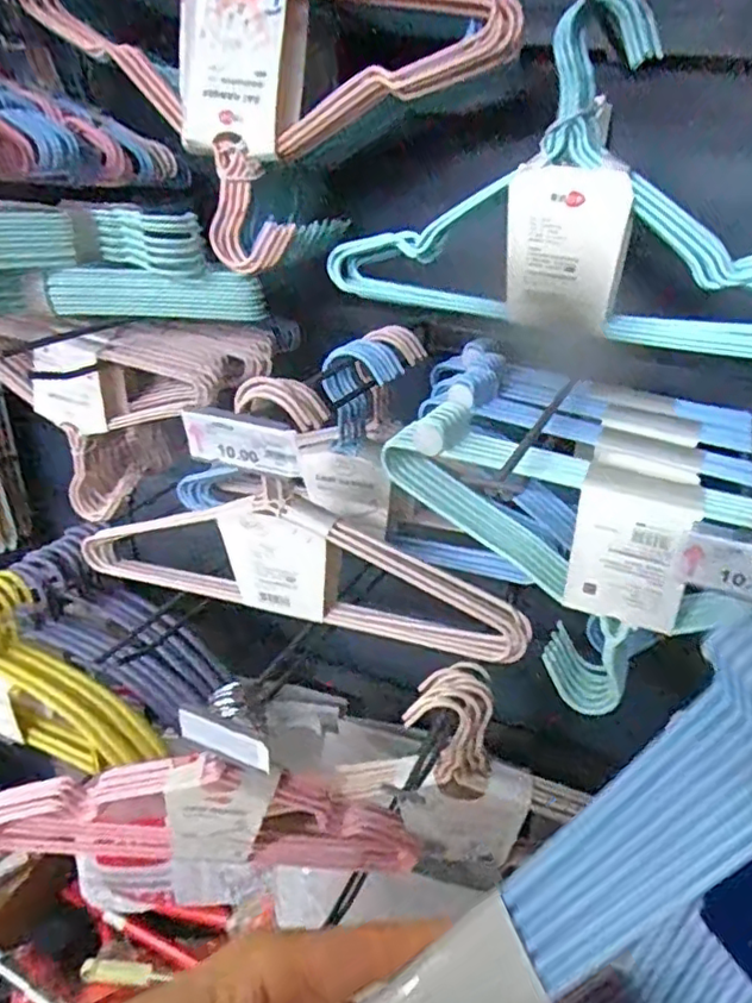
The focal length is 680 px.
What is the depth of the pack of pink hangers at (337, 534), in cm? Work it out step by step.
Endpoints: (91, 534), (532, 639)
Physical size ~ 36.6 cm
Size in pixels = sqrt((532 - 91)**2 + (639 - 534)**2) = 453 px
Distance from the camera = focal length * physical size / size in pixels = 680 * 36.6 / 453 = 54.9 cm
